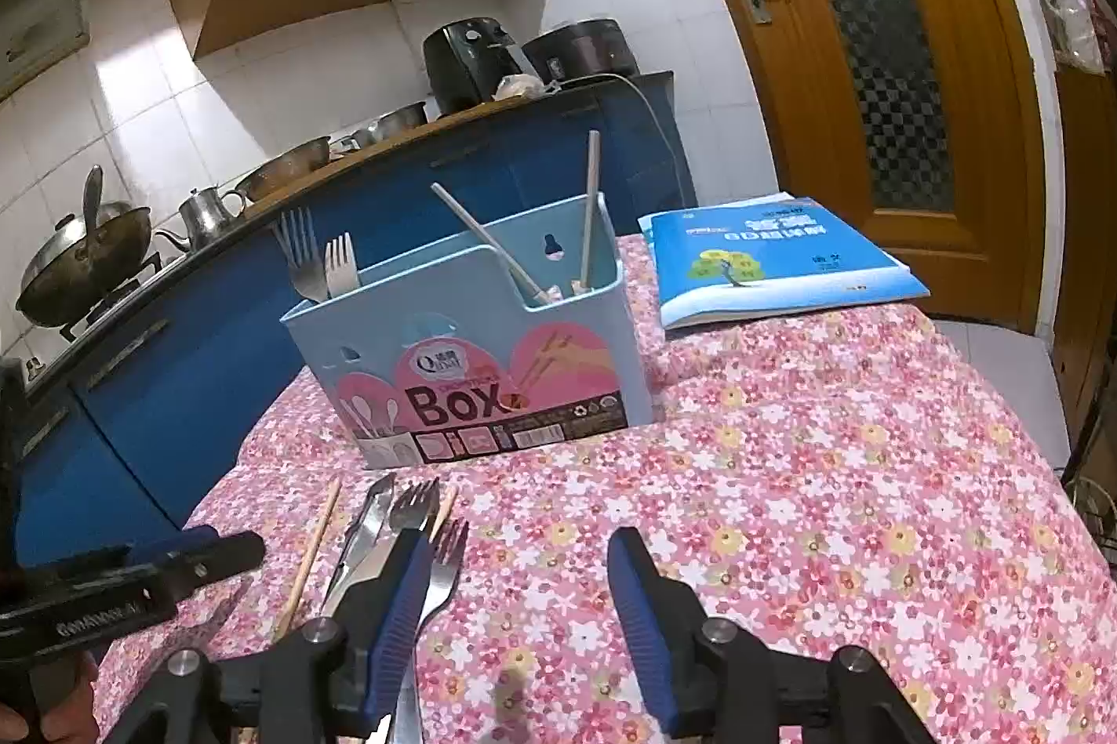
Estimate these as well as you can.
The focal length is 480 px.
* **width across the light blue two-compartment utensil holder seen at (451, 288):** 0.128 m.
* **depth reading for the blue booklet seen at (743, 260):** 0.329 m.
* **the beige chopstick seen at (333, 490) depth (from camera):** 0.292 m.
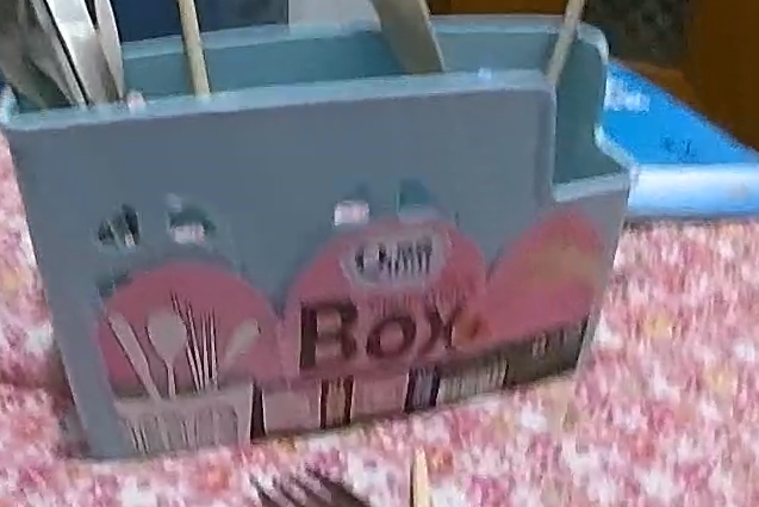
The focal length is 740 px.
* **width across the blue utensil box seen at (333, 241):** 0.127 m.
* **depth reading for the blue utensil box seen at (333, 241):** 0.190 m.
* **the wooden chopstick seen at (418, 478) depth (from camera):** 0.211 m.
